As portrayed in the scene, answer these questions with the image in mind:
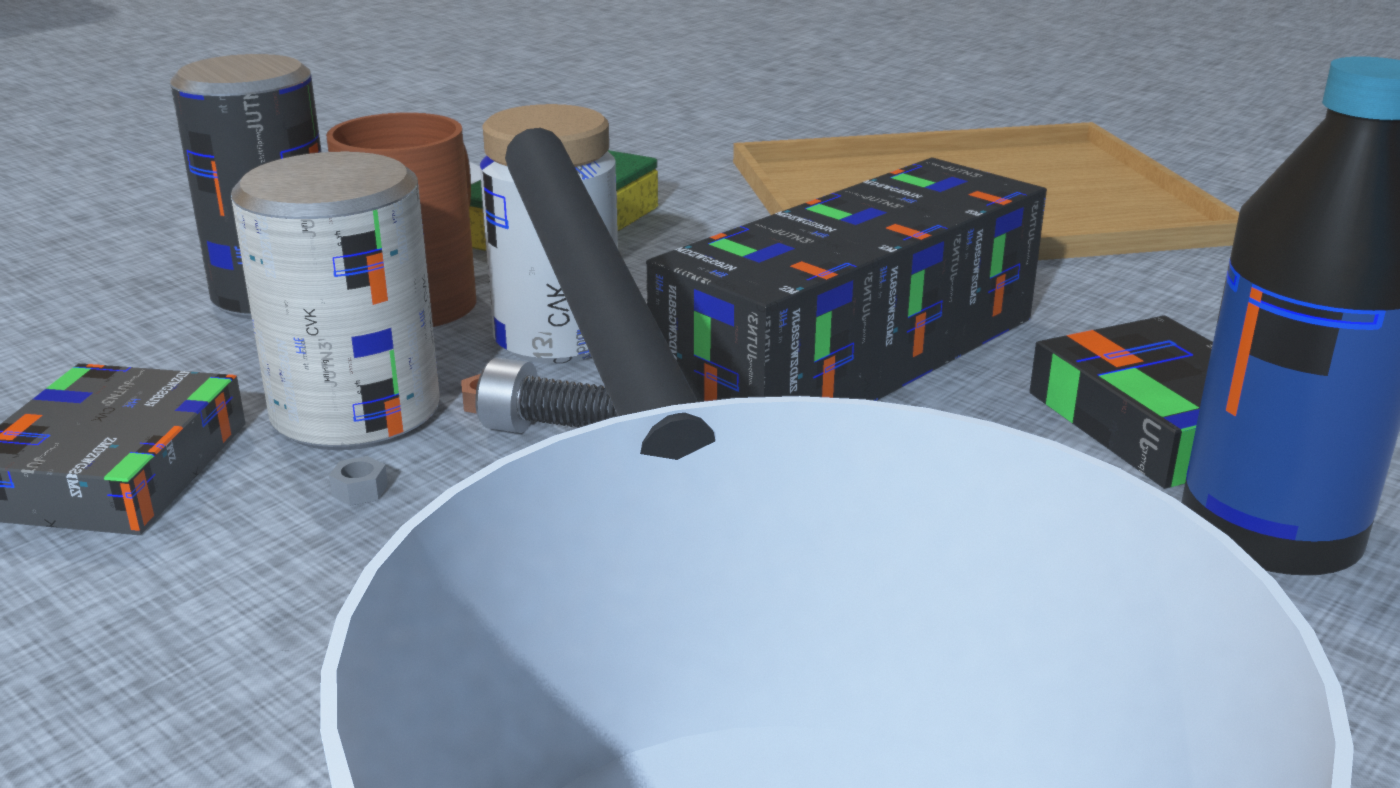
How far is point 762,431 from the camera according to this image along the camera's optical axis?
36.1 centimetres

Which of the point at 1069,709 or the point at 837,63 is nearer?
the point at 1069,709

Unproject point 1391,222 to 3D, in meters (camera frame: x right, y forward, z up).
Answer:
(0.223, 0.427, 0.055)

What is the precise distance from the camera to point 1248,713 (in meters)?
0.292

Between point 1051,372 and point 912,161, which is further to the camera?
point 912,161

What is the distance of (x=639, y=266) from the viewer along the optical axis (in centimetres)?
74.6

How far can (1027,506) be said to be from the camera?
0.347 metres

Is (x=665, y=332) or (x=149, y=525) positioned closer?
(x=149, y=525)

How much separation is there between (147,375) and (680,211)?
0.357 meters

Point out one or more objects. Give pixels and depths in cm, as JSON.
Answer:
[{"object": "box", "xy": [1129, 390], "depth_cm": 55.4}]

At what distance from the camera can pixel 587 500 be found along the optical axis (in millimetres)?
351

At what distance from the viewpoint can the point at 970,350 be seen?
25.51 inches

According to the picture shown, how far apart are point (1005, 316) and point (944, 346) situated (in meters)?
0.051

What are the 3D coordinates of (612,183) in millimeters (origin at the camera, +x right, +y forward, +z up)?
(-40, 613, 97)

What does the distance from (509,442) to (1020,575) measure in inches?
10.74

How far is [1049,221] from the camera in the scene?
802mm

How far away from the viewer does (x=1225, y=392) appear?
0.477m

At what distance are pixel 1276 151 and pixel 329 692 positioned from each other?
865 millimetres
